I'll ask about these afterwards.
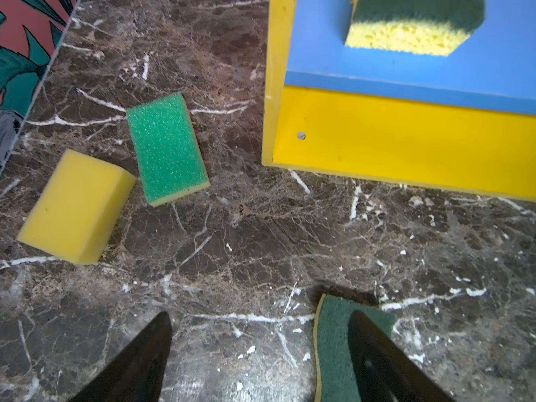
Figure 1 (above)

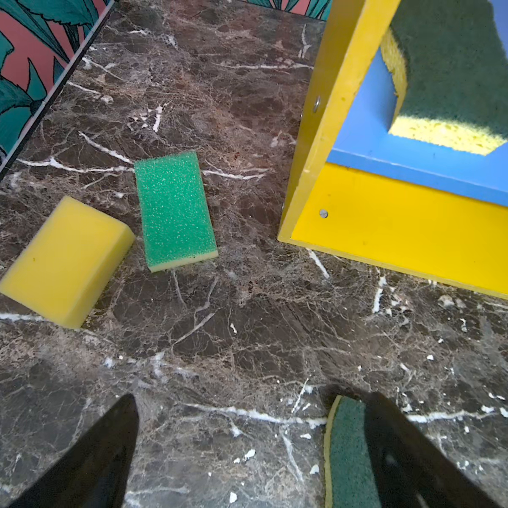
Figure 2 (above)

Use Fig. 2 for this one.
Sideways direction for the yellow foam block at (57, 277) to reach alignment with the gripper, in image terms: right.
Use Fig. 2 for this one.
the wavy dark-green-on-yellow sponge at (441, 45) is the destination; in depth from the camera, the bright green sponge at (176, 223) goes closer
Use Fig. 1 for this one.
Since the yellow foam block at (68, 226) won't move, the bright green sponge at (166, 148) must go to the left in the image to meet it.
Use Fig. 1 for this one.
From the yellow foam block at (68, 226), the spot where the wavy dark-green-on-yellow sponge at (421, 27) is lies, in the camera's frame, 11.0 inches to the right, 4.6 inches up and 4.0 inches back.
